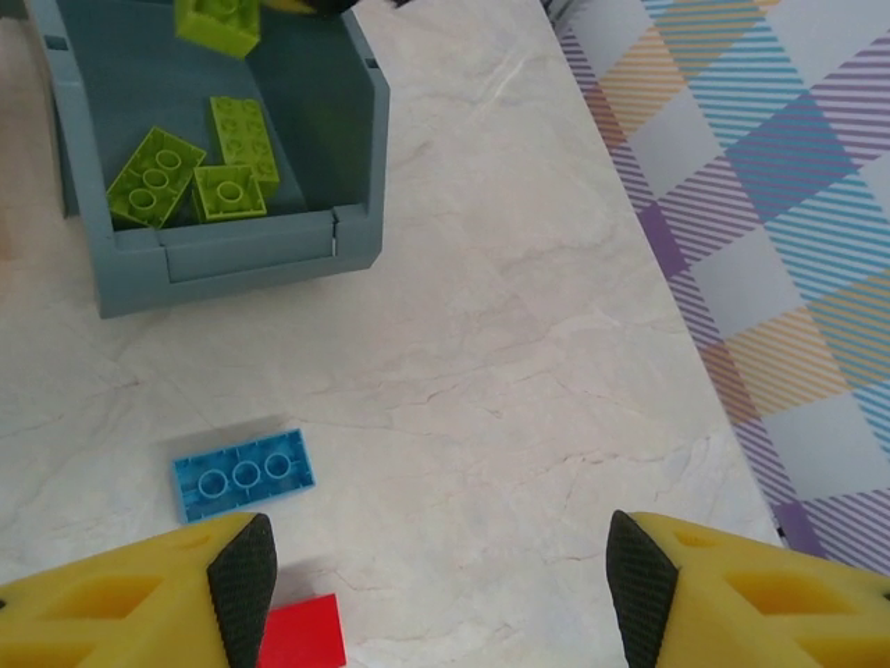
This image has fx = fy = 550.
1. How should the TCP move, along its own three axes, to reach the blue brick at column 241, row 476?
The gripper should go 9.7 cm left, 10.8 cm down and 14.4 cm forward.
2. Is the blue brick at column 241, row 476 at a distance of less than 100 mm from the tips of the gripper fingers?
no
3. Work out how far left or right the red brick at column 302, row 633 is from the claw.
My estimate is 6.1 cm left.
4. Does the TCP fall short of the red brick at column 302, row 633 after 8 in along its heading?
no
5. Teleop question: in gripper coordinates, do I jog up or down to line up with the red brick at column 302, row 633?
In gripper coordinates, pointing straight at the red brick at column 302, row 633 requires the gripper to move down.
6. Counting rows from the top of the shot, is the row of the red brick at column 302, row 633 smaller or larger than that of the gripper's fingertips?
The row number is larger for the red brick at column 302, row 633.
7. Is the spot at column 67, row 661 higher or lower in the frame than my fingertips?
In the frame, the spot at column 67, row 661 appears lower than the fingertips.
